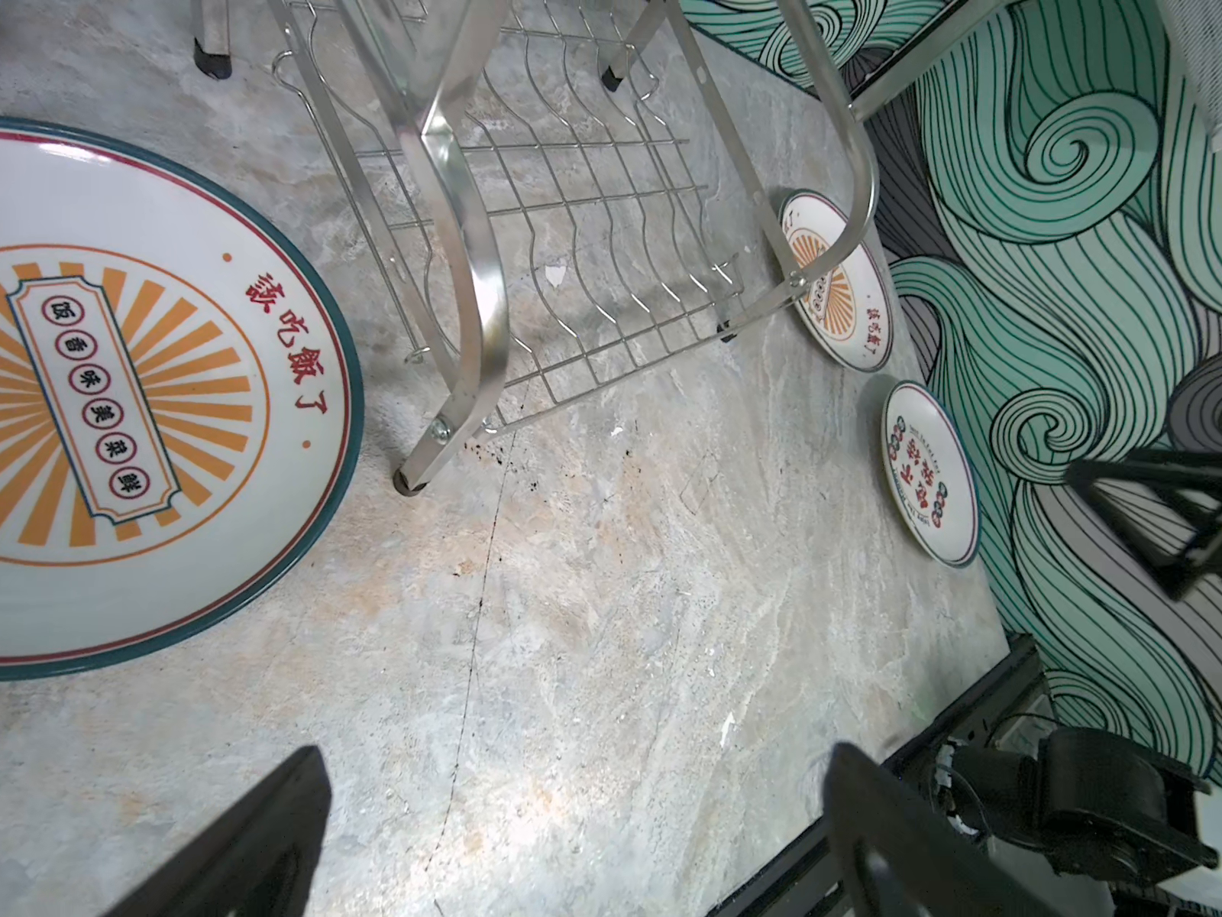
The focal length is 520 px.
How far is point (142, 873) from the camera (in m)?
0.187
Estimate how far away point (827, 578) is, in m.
0.454
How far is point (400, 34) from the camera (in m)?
0.145
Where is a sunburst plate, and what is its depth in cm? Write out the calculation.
Location: (68, 396)
Endpoints: (107, 138), (107, 662)
Span in pixels = 662 - 138 = 524 px
Actual span ≈ 20.0 cm
Depth = focal length · actual span / span in pixels = 520 · 20.0 / 524 = 19.8 cm
